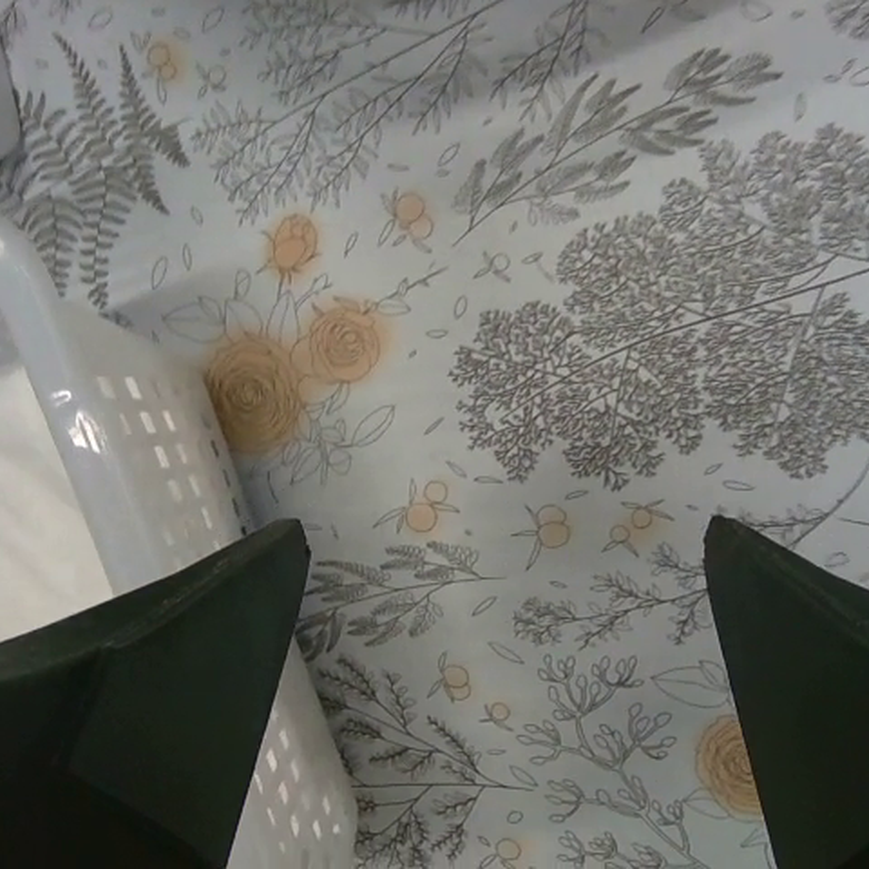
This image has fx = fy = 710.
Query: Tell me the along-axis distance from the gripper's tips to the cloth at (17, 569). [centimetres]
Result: 3.8 cm.
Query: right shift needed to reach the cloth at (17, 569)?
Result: No.
